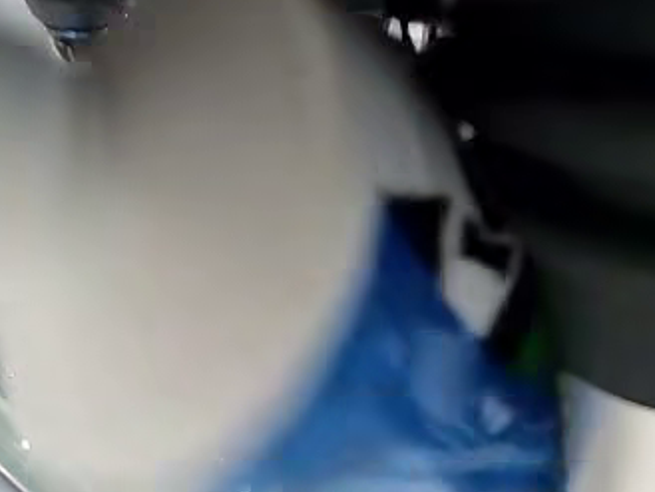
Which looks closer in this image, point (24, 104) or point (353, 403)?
point (24, 104)

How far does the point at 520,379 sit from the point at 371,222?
51 mm

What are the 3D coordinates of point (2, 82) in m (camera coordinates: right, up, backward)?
(-0.043, 0.022, -0.082)

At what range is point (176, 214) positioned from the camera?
0.263 ft

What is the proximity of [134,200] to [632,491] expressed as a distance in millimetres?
102

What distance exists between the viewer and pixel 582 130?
0.247 ft

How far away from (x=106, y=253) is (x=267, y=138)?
0.086ft

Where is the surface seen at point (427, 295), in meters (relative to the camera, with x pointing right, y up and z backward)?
(0.015, -0.008, -0.095)

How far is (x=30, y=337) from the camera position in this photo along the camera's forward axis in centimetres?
8.1

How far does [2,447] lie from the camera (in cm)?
40.6

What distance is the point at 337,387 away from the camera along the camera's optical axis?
0.110 metres

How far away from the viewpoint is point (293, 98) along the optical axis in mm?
78

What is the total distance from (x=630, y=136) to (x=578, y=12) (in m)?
0.015

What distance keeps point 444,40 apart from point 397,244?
0.089ft

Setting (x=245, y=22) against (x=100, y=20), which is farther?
(x=100, y=20)

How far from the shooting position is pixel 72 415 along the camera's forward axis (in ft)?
0.271

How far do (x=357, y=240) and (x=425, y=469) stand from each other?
0.057 meters

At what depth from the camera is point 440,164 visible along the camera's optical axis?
0.091 meters

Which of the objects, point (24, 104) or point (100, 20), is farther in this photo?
point (100, 20)

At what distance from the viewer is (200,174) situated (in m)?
0.079

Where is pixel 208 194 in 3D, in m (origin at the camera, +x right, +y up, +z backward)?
(-0.015, 0.007, -0.079)
